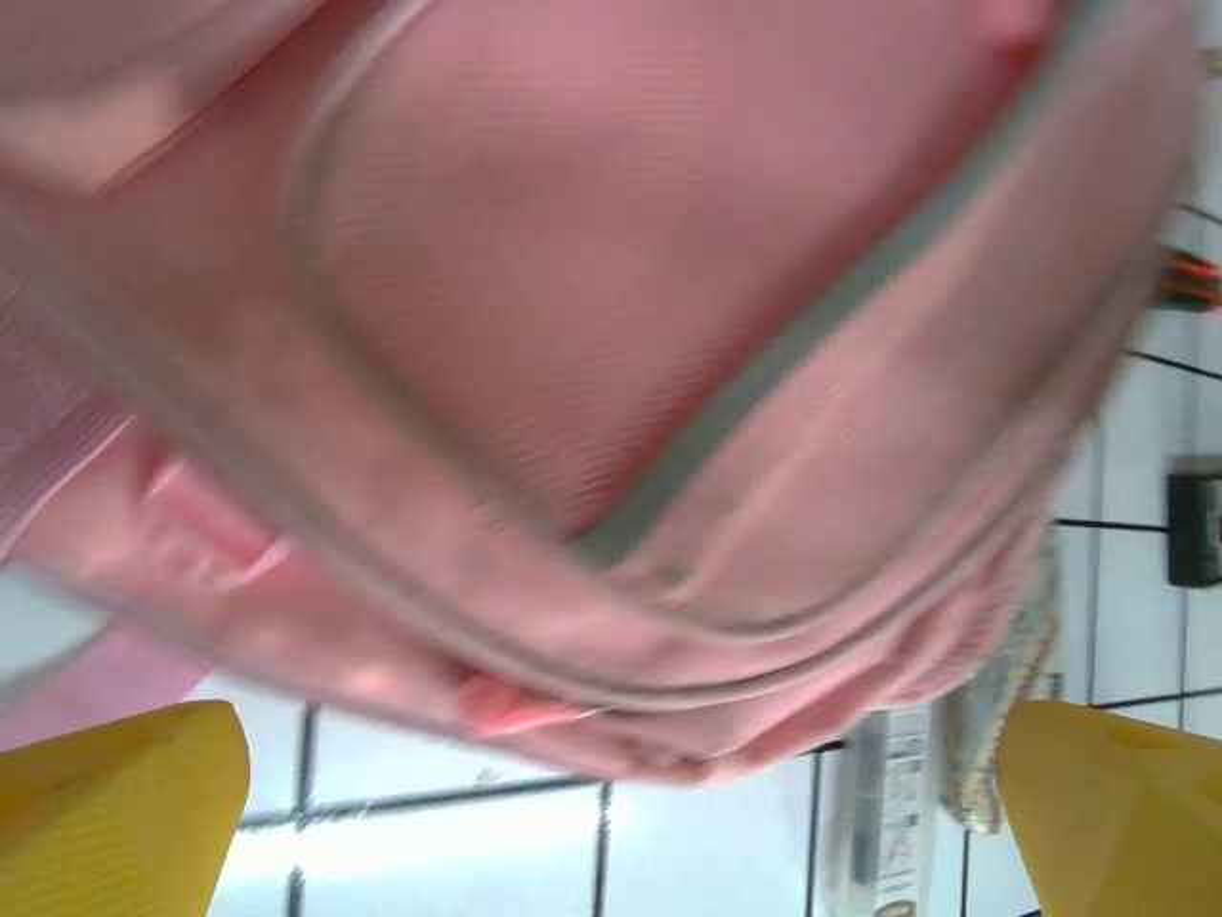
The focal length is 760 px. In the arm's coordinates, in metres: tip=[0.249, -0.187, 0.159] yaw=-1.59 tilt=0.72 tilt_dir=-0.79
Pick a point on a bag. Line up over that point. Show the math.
Bag: pixel (631, 325)
Where the gripper would land: (455, 648)
Error right in the picture: about 0.027 m
Error up in the picture: about 0.062 m
Picture right, in the arm's axes = (cos(yaw), sin(yaw)) = (cos(-1.59), sin(-1.59)) = (-0.019, -1.000)
Picture up, in the arm's axes = (-sin(yaw), cos(yaw)) = (1.000, -0.019)
Move = error right * picture right + error up * picture up = 0.027 * (-0.019, -1.000) + 0.062 * (1.000, -0.019) = (0.061, -0.028) m
Goal = tip + move = (0.249, -0.187) + (0.061, -0.028) = (0.310, -0.215) m
Distance to move = sqrt(0.061^2 + (-0.028)^2) = 0.067 m
Lined up before the move (within 0.02 m)? 0.067 >= 0.02, so no
